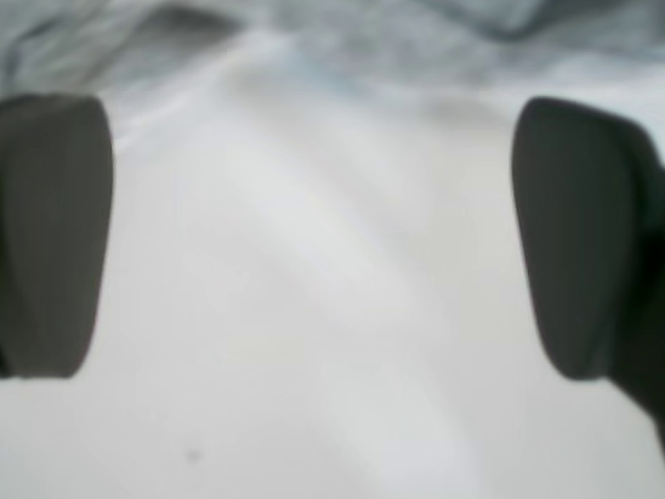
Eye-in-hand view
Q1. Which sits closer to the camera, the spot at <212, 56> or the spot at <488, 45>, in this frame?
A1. spot at <488, 45>

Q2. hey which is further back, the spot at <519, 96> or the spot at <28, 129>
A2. spot at <519, 96>

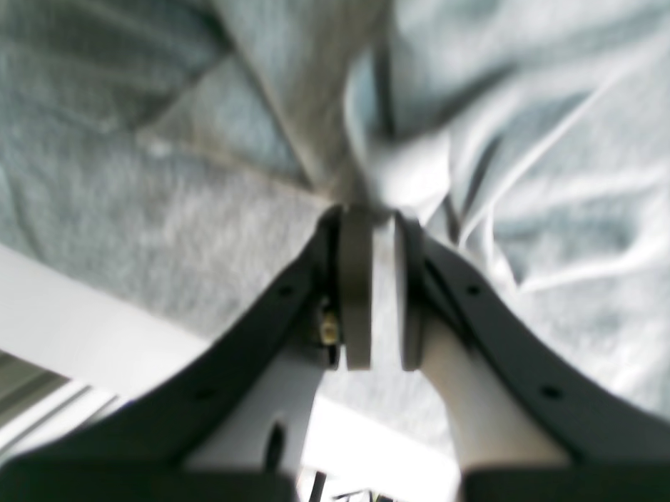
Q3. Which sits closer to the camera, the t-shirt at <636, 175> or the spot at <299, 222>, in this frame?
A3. t-shirt at <636, 175>

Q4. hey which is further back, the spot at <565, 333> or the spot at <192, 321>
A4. spot at <192, 321>

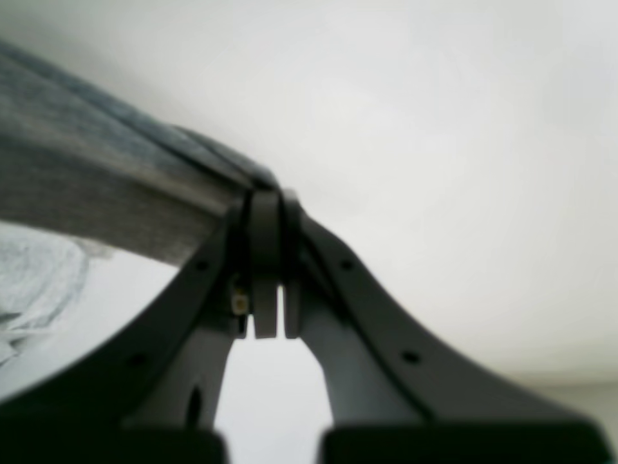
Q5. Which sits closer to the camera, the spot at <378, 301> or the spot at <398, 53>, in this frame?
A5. spot at <378, 301>

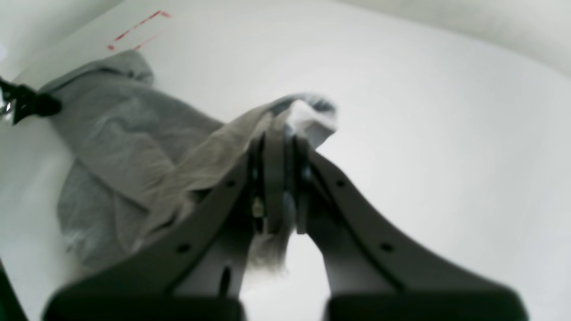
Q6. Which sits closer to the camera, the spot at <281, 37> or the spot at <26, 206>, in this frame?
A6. spot at <26, 206>

